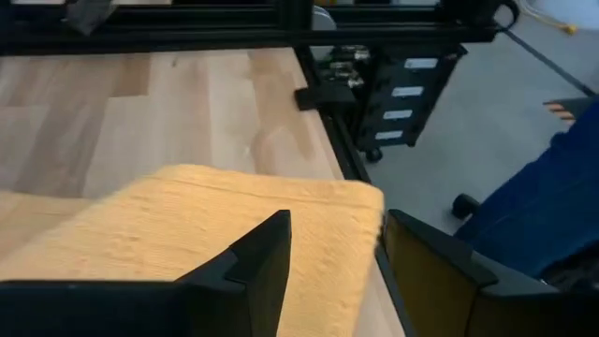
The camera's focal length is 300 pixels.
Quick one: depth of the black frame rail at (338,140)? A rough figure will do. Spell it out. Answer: Twenty-seven centimetres
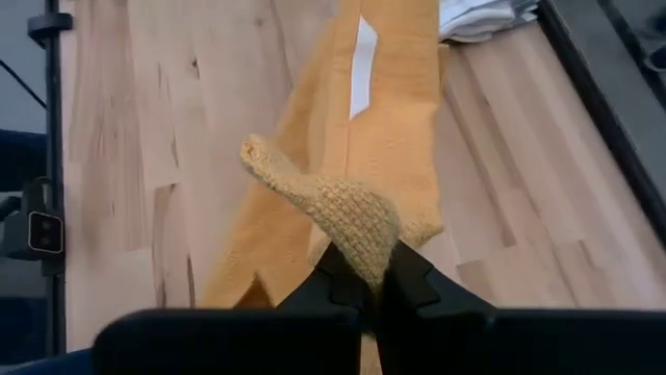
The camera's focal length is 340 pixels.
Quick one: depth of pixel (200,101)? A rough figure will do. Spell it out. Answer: Forty-seven centimetres
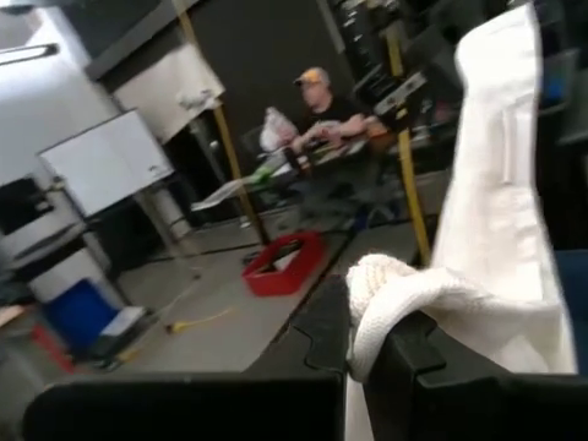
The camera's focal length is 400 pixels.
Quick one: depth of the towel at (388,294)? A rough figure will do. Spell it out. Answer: Eight centimetres
